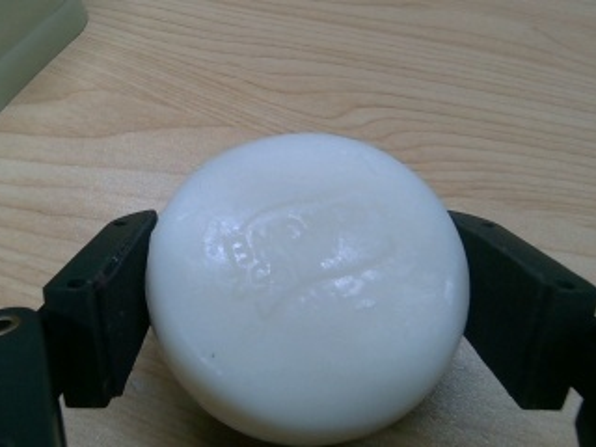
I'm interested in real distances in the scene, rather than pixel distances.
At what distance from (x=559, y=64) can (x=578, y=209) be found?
0.230 ft

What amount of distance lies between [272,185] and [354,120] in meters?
0.080

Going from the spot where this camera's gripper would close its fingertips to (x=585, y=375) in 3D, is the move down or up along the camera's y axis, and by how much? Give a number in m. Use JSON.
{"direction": "down", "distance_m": 0.018}

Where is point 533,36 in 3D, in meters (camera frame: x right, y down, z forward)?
(0.097, -0.078, 0.176)

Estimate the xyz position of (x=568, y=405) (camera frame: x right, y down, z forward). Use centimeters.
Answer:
(6.0, 4.0, 9.4)

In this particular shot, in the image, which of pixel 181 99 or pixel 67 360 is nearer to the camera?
pixel 67 360

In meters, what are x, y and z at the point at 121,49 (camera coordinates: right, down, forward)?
(-0.071, -0.070, 0.157)

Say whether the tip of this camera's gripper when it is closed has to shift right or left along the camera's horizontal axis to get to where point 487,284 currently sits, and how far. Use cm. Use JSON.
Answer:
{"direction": "right", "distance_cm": 3.7}

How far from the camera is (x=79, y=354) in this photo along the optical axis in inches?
2.45

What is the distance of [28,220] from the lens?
116 millimetres

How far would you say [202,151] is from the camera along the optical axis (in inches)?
5.28

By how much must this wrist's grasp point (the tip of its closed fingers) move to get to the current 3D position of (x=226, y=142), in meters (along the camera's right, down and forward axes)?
(-0.024, -0.034, 0.024)

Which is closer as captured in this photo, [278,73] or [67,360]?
[67,360]

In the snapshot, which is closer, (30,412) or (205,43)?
(30,412)

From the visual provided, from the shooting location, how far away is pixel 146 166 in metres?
0.129

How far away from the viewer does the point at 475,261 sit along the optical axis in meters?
0.085

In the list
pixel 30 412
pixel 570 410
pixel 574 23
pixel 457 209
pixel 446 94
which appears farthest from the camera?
pixel 574 23

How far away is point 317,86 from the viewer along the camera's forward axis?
153 millimetres

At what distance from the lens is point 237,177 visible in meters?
0.076

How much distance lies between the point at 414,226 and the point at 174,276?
4.3cm

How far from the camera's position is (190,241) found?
2.79 inches

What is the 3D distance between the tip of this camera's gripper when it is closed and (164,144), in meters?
0.060

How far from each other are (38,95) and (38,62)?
0.015 metres

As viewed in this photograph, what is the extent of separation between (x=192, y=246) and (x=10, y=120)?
0.114 m

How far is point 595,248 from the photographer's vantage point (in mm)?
126

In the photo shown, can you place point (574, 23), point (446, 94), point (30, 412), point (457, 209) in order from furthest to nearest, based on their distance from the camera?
point (574, 23) → point (446, 94) → point (457, 209) → point (30, 412)
